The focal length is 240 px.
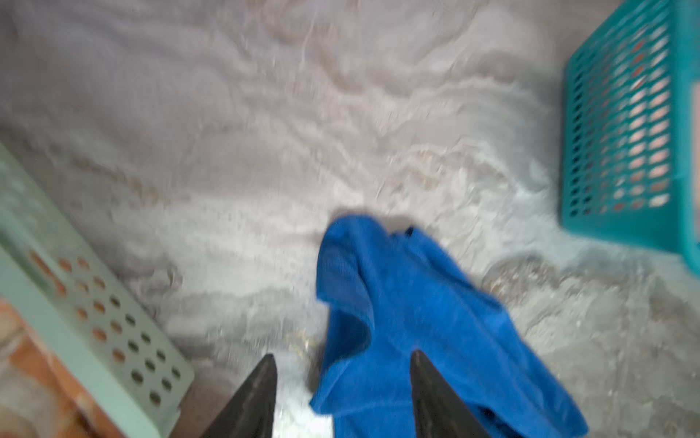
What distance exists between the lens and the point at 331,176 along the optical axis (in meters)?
0.218

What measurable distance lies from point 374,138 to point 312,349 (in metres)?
0.184

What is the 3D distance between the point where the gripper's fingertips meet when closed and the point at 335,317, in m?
0.118

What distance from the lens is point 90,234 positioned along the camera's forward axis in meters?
0.178

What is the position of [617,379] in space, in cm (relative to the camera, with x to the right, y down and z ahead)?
(31.6, 16.5, 28.0)

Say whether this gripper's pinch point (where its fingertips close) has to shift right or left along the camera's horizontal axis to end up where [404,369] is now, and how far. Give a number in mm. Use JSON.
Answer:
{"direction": "right", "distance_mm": 54}

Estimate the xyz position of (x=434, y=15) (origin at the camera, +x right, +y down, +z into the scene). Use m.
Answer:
(0.093, -0.200, 0.250)

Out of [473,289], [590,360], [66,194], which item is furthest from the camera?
[590,360]

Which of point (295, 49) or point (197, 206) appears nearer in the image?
point (197, 206)

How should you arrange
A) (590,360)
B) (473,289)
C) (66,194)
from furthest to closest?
(590,360), (473,289), (66,194)

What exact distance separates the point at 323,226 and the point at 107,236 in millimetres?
160

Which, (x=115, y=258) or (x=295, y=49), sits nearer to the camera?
(x=115, y=258)

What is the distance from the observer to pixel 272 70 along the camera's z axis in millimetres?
212

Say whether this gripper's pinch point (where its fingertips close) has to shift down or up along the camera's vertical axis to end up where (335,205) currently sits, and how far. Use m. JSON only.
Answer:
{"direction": "up", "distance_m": 0.067}

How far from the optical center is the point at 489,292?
24.8 centimetres

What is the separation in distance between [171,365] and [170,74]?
0.204 metres

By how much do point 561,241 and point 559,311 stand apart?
0.071m

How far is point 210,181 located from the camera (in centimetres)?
19.7

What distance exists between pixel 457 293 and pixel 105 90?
0.320m

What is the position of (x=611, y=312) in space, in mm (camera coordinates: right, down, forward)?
(311, 94, 283)

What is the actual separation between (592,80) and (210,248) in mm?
393

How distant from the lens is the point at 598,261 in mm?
282

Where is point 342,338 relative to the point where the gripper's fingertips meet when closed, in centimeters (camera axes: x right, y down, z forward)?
(0.0, 3.6, 10.8)

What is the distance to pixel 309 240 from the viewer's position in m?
0.211

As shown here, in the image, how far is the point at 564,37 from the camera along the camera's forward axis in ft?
0.940

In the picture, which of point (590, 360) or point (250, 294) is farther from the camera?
point (590, 360)

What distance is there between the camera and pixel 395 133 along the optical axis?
234mm
